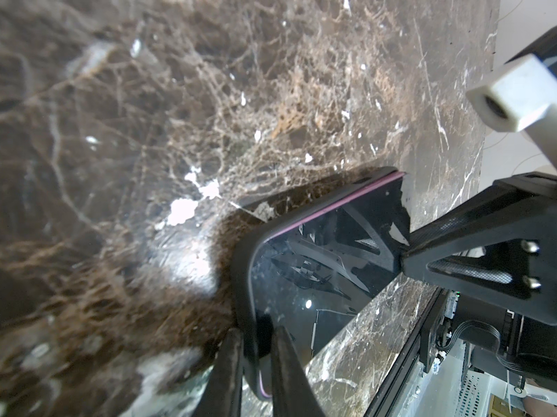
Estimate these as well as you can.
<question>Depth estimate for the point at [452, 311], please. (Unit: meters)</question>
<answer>Maybe 0.361 meters.</answer>
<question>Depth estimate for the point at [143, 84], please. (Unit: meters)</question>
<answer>Maybe 0.062 meters.</answer>
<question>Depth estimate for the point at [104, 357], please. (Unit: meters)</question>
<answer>Maybe 0.062 meters.</answer>
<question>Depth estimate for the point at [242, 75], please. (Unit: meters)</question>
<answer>Maybe 0.084 meters.</answer>
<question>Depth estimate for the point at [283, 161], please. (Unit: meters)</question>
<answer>Maybe 0.105 meters.</answer>
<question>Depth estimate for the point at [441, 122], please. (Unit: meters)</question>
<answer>Maybe 0.276 meters.</answer>
